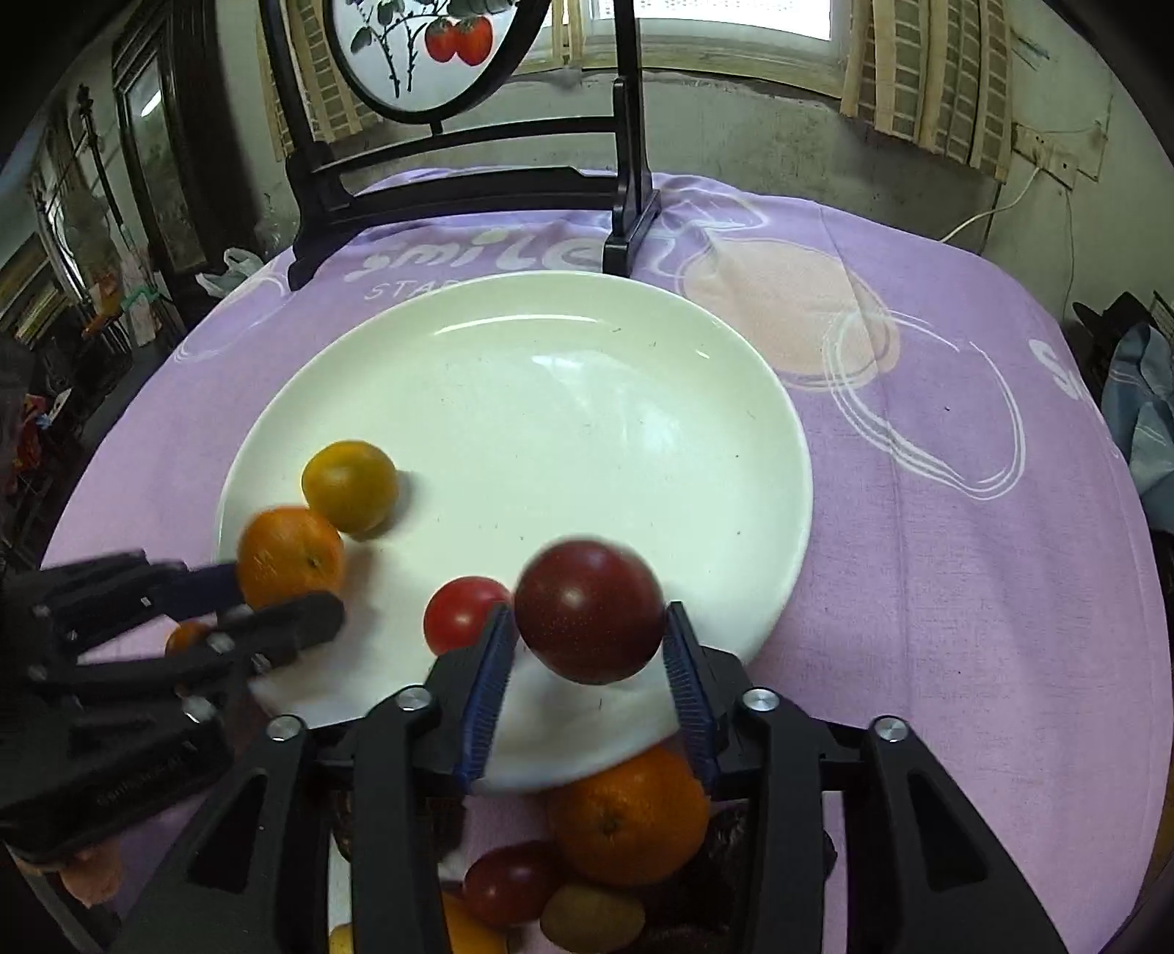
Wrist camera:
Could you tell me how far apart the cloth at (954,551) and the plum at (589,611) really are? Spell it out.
Seven inches
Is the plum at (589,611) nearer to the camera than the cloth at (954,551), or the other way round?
The plum
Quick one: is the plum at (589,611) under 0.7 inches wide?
No
